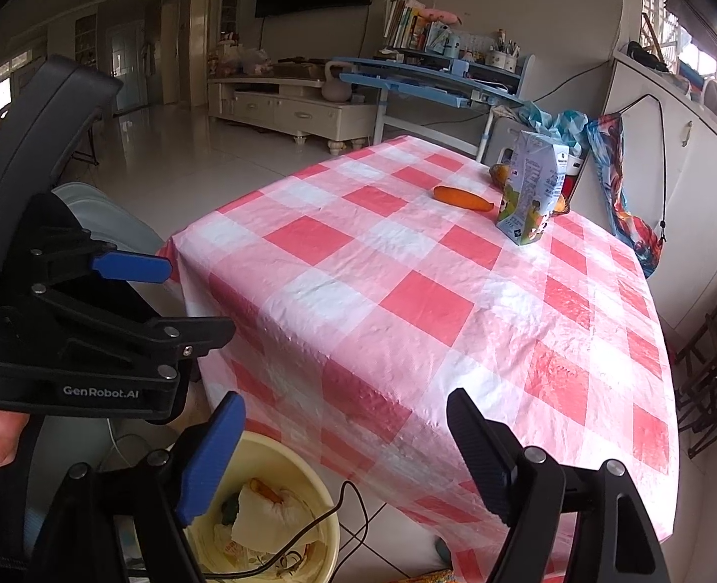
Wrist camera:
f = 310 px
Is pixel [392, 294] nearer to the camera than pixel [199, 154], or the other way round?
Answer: That would be pixel [392, 294].
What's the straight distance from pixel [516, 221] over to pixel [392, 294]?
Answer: Close to 19.6 cm.
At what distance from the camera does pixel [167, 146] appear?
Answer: It's about 173.5 cm away.
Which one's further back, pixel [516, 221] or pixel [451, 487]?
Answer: Probably pixel [516, 221].
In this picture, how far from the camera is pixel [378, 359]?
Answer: Roughly 17.0 cm.
